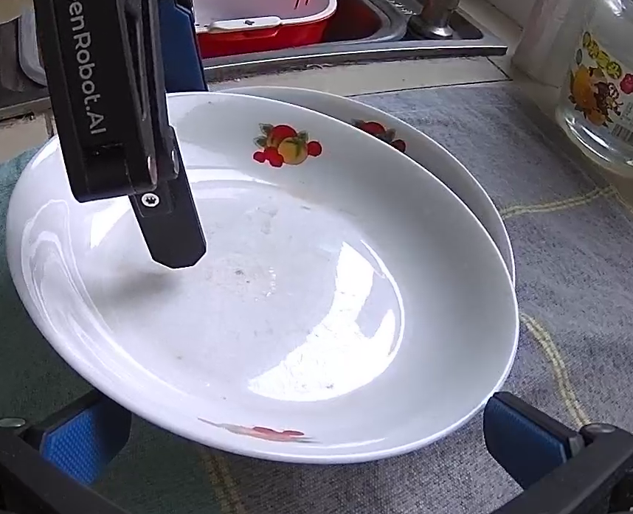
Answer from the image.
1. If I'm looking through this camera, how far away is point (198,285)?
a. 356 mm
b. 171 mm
b
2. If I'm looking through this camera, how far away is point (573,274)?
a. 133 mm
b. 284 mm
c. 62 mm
b
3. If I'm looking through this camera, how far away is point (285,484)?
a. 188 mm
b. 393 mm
a
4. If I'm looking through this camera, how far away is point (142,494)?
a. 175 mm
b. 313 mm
a
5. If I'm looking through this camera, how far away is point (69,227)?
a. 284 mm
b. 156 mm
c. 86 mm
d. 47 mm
b
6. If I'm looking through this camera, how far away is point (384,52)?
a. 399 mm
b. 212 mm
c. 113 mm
a
